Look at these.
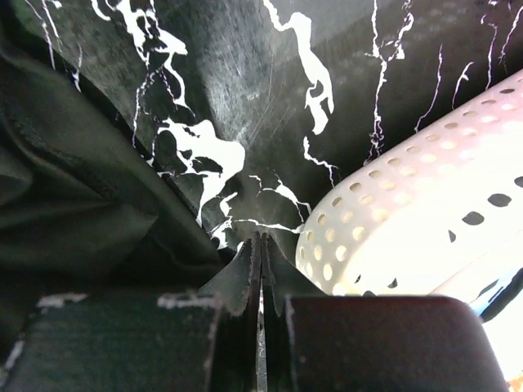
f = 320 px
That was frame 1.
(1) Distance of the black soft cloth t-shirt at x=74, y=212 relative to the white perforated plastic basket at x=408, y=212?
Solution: 12.6 cm
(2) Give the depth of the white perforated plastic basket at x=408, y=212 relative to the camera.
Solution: 12.4 cm
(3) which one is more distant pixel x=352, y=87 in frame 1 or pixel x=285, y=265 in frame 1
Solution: pixel x=352, y=87 in frame 1
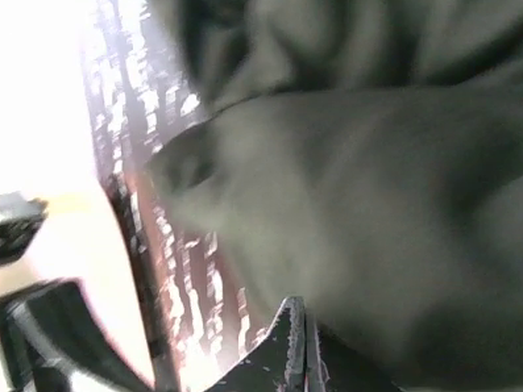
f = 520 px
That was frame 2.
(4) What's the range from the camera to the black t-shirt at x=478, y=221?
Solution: 12.5 cm
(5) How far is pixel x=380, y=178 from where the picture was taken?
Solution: 14.4 cm
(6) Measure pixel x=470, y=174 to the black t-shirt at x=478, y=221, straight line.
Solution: 1.4 cm
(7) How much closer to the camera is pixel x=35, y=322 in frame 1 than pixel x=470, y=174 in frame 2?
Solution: 10.0 cm
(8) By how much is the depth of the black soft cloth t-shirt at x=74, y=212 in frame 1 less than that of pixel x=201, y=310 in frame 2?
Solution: 33.9 cm
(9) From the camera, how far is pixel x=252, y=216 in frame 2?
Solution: 18.2 cm
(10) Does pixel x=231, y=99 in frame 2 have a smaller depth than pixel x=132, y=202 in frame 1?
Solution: no
